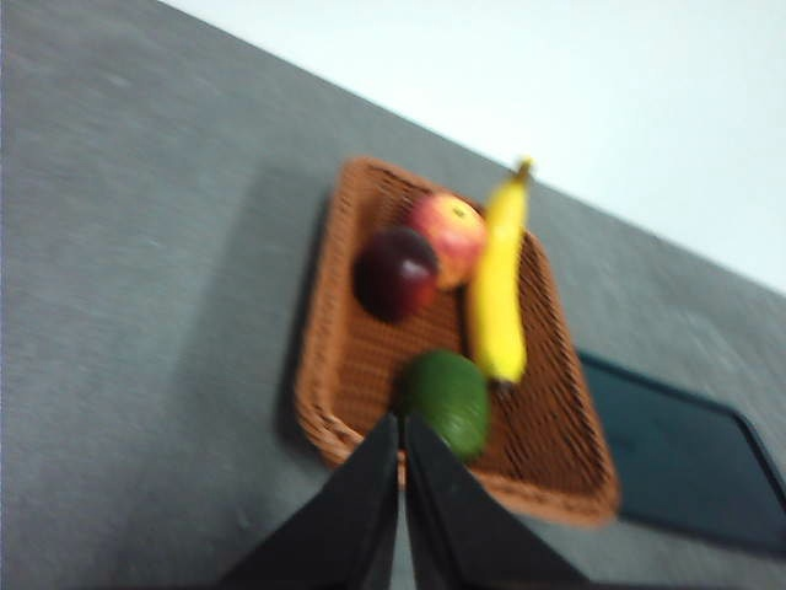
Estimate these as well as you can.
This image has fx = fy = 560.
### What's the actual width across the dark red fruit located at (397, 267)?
6.3 cm

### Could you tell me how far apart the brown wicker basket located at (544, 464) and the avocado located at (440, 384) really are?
9.6 cm

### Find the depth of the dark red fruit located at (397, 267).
37.7 cm

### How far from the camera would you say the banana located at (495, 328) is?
40.3 cm

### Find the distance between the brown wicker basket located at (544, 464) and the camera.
35.6 cm

